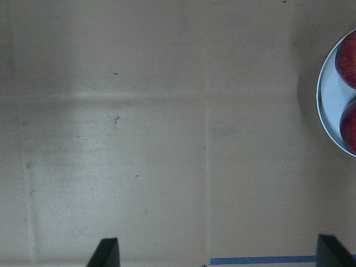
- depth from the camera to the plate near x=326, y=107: 42.4 cm
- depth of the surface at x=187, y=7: 42.0 cm
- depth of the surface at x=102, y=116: 44.5 cm
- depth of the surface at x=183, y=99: 43.8 cm
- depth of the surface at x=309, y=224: 45.6 cm
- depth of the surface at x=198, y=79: 43.3 cm
